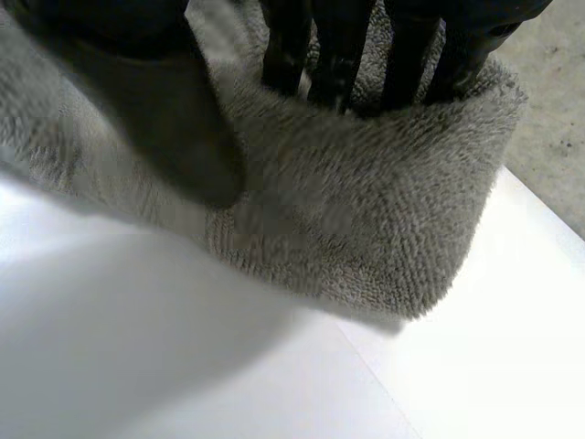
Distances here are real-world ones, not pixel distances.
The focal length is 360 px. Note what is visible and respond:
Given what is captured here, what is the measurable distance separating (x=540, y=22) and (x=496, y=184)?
0.779 ft

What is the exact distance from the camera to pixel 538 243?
1.527 ft

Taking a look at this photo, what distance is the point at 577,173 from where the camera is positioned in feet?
1.689

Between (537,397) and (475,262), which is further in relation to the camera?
(475,262)

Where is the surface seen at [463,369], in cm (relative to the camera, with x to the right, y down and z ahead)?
(15.1, 13.3, 31.0)

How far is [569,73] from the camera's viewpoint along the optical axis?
0.499 m

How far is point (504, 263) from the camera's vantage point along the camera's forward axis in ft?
1.352

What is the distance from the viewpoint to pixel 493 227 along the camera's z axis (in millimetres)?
444

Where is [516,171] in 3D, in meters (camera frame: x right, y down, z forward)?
(0.357, -0.071, 0.560)

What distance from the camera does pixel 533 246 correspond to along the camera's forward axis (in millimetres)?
456

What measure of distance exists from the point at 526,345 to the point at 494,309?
43 mm

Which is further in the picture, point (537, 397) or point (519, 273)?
point (519, 273)

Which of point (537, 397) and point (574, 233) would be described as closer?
point (537, 397)

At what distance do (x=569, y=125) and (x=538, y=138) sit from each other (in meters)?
0.039

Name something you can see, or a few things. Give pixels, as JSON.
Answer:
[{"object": "white table", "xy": [183, 366]}, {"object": "grey towel", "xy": [366, 220]}]

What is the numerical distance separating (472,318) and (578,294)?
0.630 feet

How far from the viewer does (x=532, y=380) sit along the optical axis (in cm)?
33.1

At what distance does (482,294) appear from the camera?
36.9 centimetres
